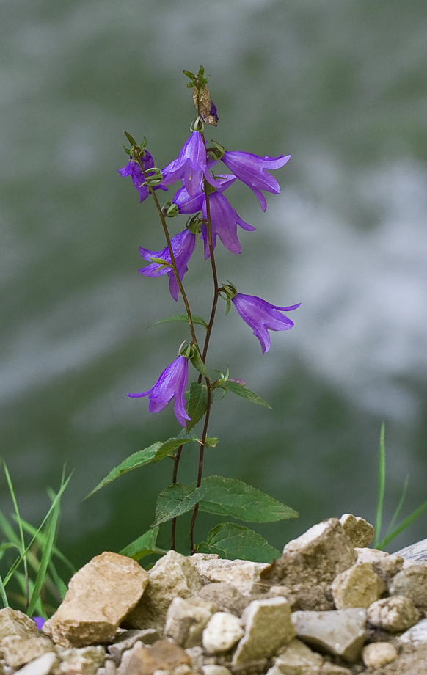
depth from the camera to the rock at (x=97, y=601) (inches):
13.2
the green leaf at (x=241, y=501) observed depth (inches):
17.6
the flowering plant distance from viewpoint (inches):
17.3
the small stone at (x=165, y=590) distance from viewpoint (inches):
13.6
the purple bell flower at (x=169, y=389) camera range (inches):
17.3
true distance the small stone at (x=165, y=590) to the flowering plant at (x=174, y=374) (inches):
4.7
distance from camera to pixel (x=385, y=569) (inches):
13.4
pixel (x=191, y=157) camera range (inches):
15.9
